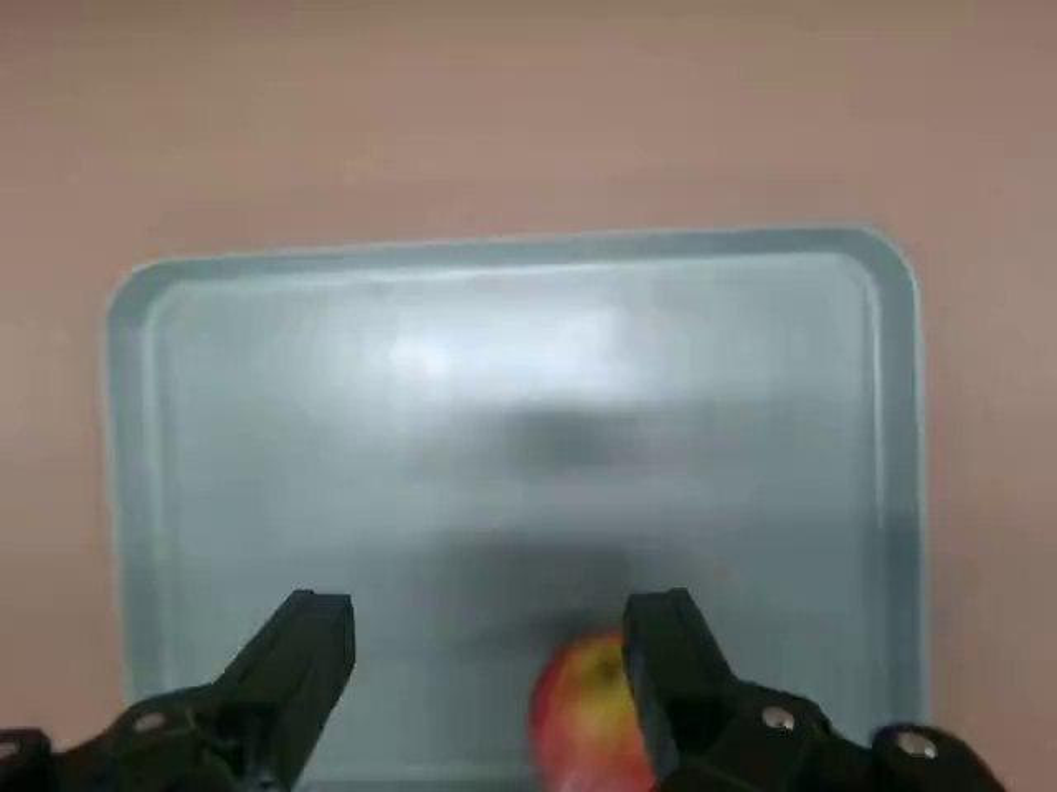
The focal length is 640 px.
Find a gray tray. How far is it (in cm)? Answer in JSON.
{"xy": [486, 438], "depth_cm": 28.6}
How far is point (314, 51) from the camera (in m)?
0.28
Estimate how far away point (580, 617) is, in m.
0.29
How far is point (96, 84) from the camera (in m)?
0.29
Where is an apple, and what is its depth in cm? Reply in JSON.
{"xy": [585, 735], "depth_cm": 23.6}
